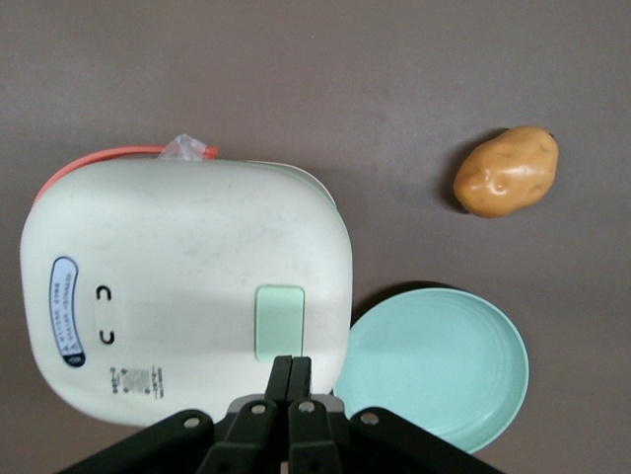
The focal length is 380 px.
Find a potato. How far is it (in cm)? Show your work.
Pixel: (507, 171)
Edges: (489, 140), (526, 207)
Apparent size = sqrt((526 - 489)**2 + (207 - 140)**2) = 77 px
True size ~ 6.5 cm
Distance from the camera = focal length * true size / apparent size = 380 * 6.5 / 77 = 32.1 cm
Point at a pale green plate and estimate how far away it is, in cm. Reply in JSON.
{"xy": [434, 366], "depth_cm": 40.2}
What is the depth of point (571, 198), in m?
0.366
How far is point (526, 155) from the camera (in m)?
0.308
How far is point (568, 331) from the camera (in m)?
0.393
